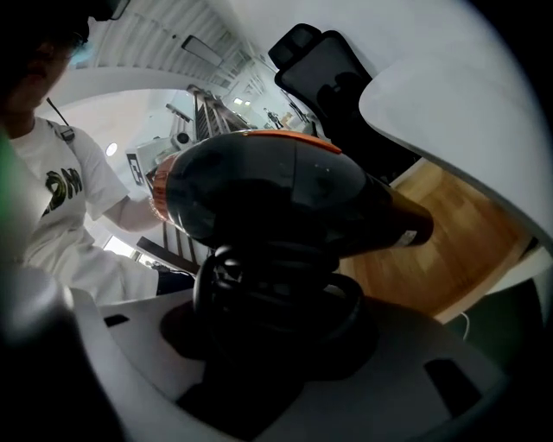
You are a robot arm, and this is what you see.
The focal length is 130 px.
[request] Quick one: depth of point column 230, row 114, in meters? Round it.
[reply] around 1.7 m
